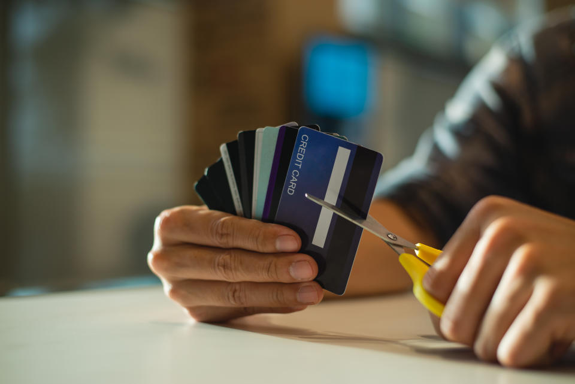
Operator: Grasp planning: width of the blue credit card at pixel (333,187)?
Robot: 5.5 centimeters
Operator: Actual length of the blue credit card at pixel (333,187), please.
Robot: 9.3 centimeters
Operator: Could you estimate how far the scissors at pixel (400,247) is from the camera?
Robot: 44.9 centimeters
